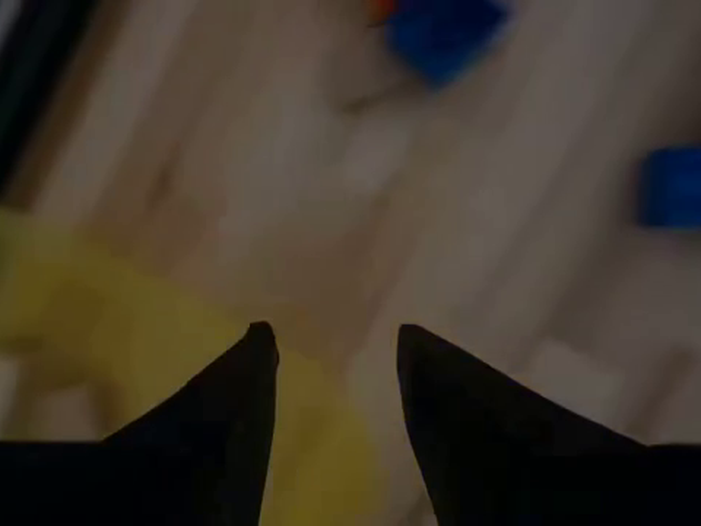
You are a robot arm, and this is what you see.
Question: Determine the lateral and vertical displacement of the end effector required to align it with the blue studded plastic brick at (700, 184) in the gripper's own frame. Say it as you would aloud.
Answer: right by fifteen centimetres, up by two centimetres

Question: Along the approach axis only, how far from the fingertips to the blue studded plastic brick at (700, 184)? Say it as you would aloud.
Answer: nine centimetres

